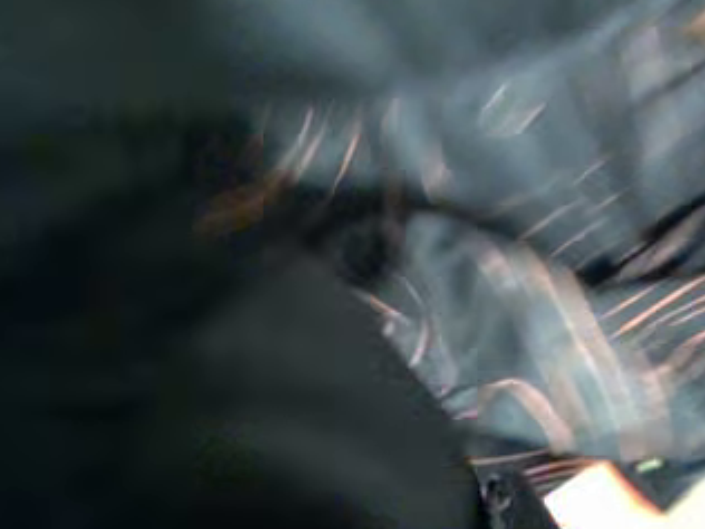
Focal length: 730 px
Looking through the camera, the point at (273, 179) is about 19.6 centimeters away.
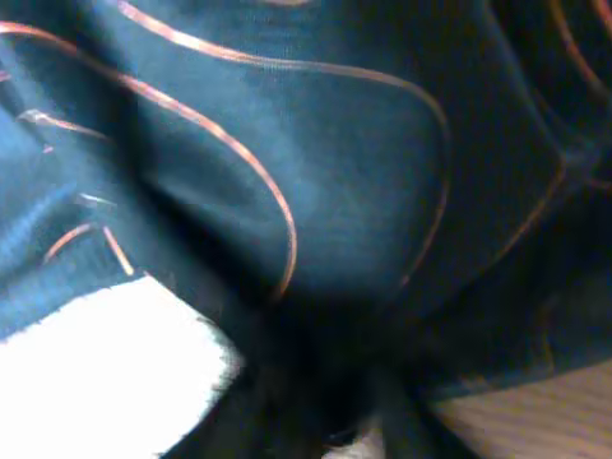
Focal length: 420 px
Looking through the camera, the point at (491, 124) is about 9.4 centimeters away.
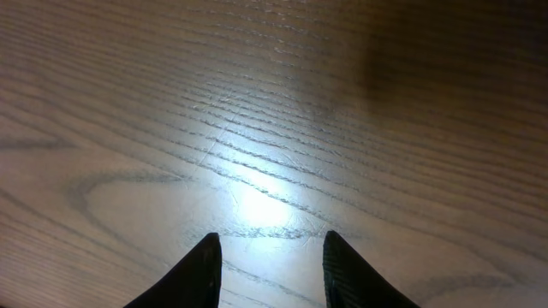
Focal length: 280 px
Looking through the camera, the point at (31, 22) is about 16.0 centimeters away.
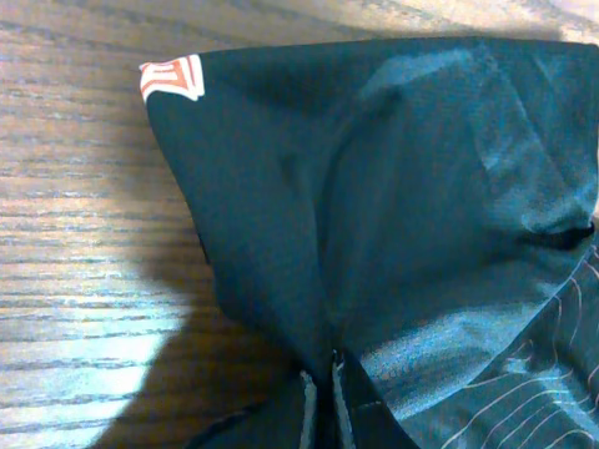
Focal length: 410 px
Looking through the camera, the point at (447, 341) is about 15.4 centimeters away.
